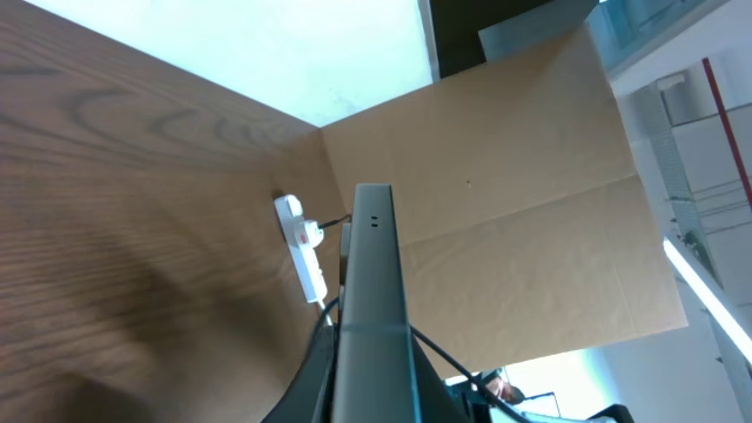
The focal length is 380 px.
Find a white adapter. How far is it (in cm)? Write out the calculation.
Pixel: (303, 234)
Endpoints: (291, 195), (324, 296)
Apparent size = √((324 - 291)² + (296 - 195)²) = 106 px
True size ≈ 20.2 cm
Depth = focal length · true size / apparent size = 380 · 20.2 / 106 = 72.4 cm
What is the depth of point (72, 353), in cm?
30.0
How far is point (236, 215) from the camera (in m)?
0.58
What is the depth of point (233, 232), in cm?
56.0
